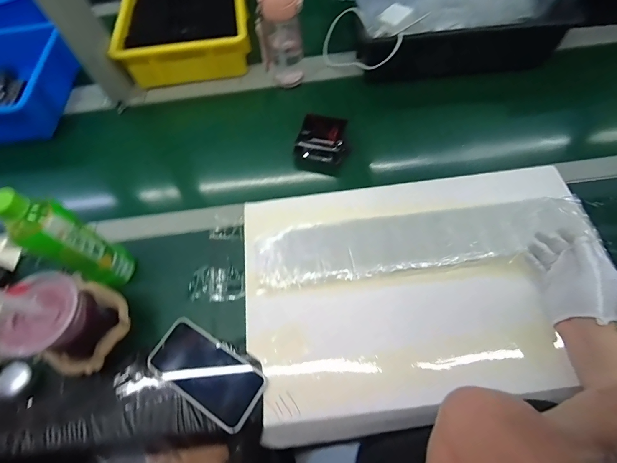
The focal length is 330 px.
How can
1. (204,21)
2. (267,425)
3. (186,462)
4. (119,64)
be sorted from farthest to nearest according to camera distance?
(204,21) > (119,64) > (186,462) > (267,425)

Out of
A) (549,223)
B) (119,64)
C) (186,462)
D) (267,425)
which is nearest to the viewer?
(267,425)

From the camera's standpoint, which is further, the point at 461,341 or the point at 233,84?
the point at 233,84

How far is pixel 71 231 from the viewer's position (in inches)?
15.69

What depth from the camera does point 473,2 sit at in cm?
60.8

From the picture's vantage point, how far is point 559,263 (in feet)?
1.409

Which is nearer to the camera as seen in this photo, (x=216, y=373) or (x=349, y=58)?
(x=216, y=373)

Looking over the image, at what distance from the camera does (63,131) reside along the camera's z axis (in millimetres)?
699

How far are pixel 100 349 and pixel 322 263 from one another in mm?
324

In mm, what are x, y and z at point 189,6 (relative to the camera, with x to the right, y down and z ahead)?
(-306, -577, 840)

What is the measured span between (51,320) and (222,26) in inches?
32.59

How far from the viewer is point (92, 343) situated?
17.17 inches

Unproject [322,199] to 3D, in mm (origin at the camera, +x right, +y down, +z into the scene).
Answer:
(25, -57, 579)

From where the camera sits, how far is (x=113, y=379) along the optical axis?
43.5 cm

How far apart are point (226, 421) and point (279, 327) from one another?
0.131 meters

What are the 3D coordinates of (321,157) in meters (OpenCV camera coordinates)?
(0.023, -0.136, 0.601)

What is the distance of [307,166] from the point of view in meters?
0.616

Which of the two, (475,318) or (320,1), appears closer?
(475,318)

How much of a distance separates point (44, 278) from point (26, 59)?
673 mm

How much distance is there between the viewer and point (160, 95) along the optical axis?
705mm

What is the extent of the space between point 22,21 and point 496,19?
1072 mm

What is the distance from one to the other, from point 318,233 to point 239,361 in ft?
0.708

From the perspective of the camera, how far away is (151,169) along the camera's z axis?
2.810 feet
